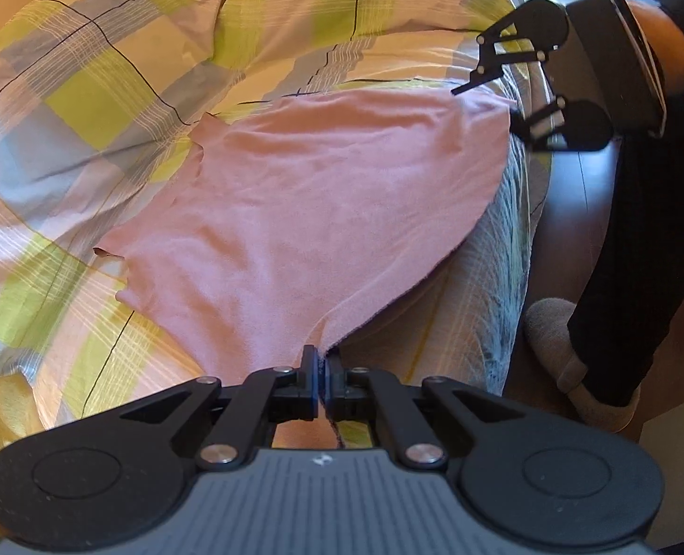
Q: Depth reading at the surface at (x=167, y=520)? Use cm.
A: 4.1 cm.
Q: Distance from camera: which is greater, the surface at (x=105, y=213) or the surface at (x=200, y=324)?
A: The surface at (x=105, y=213).
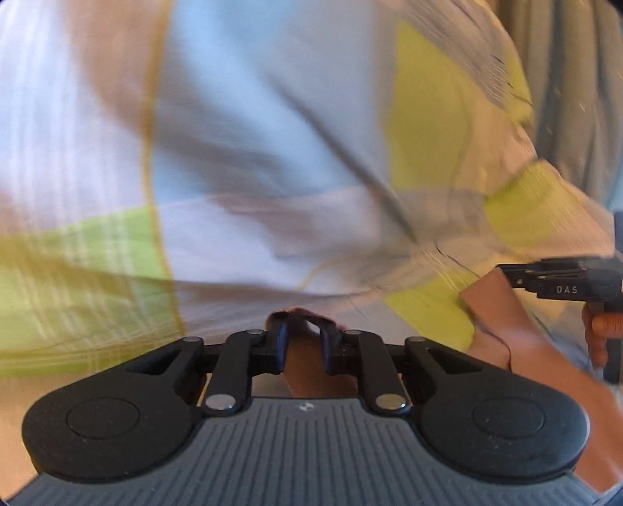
Q: Depth reading at the surface at (x=371, y=105)? Use cm.
A: 16.8 cm.
Q: Distance from camera: which is greater, the surface at (x=486, y=339) or the surface at (x=100, y=104)?
A: The surface at (x=486, y=339).
